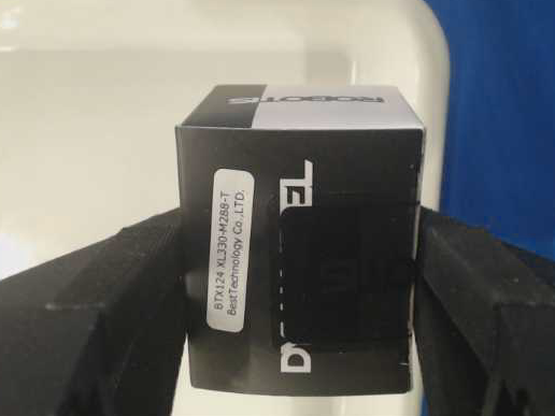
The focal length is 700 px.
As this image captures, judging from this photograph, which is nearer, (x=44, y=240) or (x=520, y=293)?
(x=520, y=293)

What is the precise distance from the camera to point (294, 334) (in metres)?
0.141

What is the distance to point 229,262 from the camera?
138 millimetres

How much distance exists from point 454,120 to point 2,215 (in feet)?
0.579

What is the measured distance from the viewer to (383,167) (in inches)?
5.09

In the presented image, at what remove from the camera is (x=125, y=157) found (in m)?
0.262

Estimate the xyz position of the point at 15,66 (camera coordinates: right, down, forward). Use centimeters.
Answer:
(-9.5, -5.1, 25.2)

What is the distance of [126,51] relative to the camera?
0.826 ft

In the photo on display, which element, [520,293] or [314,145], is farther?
[314,145]

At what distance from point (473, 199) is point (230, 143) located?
17.0 centimetres

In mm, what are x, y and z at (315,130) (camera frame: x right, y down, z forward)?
(7, -14, 128)

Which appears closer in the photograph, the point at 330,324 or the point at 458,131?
the point at 330,324

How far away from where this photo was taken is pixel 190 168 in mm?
133

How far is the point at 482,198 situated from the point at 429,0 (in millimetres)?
79

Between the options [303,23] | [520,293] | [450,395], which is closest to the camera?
[520,293]

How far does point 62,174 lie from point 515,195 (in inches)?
6.92

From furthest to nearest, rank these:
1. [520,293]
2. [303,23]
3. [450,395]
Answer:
[303,23]
[450,395]
[520,293]

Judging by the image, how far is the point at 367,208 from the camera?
132mm

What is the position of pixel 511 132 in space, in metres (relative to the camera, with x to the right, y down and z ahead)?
(0.090, -0.029, 0.270)

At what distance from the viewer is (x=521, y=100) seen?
0.267m

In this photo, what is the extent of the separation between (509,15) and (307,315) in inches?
6.76

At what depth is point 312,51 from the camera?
0.252 meters
